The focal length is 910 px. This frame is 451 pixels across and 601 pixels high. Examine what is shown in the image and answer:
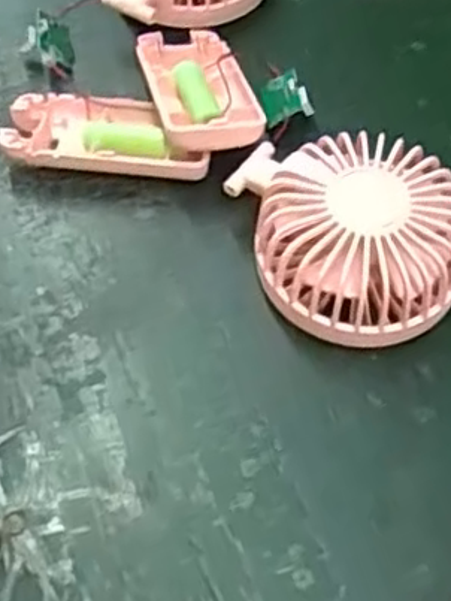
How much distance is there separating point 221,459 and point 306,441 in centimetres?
3.3

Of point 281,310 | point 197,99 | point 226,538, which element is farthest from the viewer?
point 197,99

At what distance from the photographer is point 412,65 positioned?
46.5cm

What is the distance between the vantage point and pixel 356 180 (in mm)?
369

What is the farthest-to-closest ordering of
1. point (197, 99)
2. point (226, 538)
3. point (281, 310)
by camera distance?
point (197, 99), point (281, 310), point (226, 538)

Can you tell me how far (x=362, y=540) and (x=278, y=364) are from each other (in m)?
0.08

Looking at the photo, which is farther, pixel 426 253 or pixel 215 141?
pixel 215 141

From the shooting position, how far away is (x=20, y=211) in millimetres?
416

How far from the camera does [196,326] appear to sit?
1.269 feet

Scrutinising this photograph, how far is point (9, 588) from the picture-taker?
33.3 cm

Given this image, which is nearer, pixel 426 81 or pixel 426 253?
pixel 426 253

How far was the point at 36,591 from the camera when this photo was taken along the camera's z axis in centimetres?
33.2

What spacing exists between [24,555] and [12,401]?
5.9cm

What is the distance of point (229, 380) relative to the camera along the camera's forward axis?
37.4 cm

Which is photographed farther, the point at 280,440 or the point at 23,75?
the point at 23,75

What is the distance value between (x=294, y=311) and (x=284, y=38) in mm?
178

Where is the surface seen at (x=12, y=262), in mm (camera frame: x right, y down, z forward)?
(-92, -17, 401)

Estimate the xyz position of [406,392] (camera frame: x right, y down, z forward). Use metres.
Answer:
(0.073, 0.036, 0.368)

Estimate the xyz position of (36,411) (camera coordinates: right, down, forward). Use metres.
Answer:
(-0.073, 0.042, 0.364)

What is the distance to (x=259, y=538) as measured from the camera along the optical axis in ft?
1.12

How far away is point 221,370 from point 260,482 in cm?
4.9

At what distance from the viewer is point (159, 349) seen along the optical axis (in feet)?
1.25

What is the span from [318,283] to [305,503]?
0.08m
